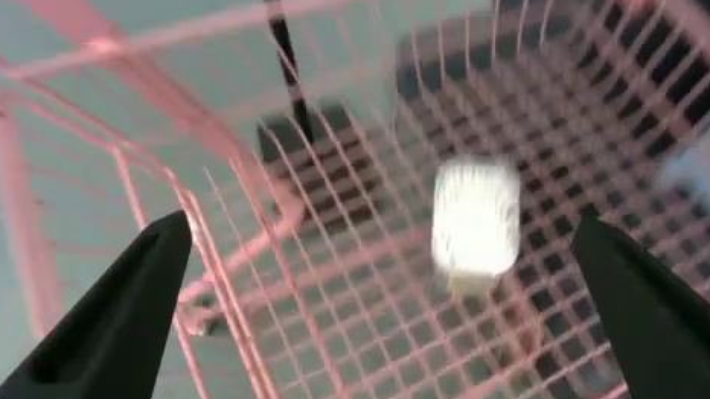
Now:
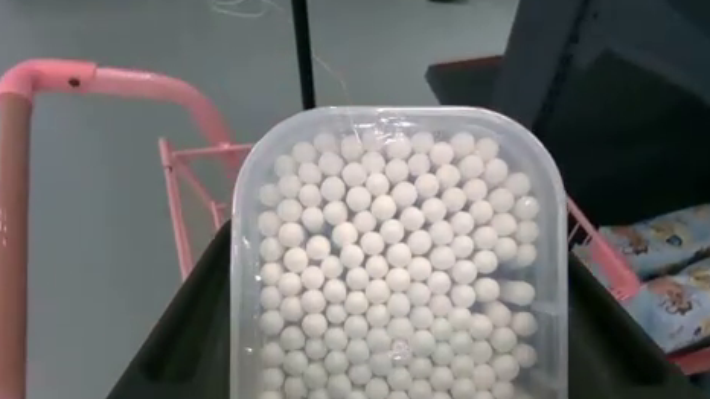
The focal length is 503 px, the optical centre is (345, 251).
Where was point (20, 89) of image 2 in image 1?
out of view
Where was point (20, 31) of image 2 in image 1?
out of view
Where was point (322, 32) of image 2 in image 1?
out of view
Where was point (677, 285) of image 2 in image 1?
out of view
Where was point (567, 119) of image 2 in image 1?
out of view
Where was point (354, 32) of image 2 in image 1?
out of view
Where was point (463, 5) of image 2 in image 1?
out of view
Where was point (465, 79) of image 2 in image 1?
out of view
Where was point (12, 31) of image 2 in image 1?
out of view
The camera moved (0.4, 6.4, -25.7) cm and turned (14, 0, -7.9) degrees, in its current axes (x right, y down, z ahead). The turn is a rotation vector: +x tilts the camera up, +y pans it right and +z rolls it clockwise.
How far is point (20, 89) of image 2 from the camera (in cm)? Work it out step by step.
Match in image 1: out of view, so can't triangulate
Depth by eye ≈ 48.6 cm
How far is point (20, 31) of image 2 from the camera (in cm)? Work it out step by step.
Match in image 1: out of view, so can't triangulate
Depth by eye ≈ 195.6 cm
